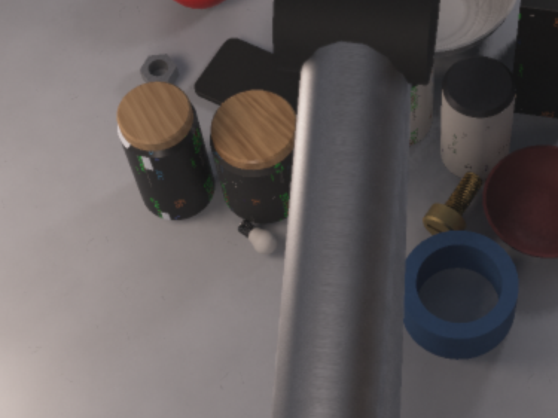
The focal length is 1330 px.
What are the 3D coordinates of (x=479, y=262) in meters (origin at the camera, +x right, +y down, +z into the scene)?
(0.182, 0.049, 1.197)

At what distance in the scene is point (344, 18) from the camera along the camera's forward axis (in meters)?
0.57

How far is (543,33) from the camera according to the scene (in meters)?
1.17

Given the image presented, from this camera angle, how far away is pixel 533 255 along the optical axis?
1186mm

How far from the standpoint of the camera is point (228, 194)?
1.23 meters

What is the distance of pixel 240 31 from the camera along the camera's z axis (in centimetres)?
137.1

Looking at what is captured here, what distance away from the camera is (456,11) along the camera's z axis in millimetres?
1355

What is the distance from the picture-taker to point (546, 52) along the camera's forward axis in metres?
1.20

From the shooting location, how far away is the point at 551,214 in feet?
4.05

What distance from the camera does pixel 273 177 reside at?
118.5 cm
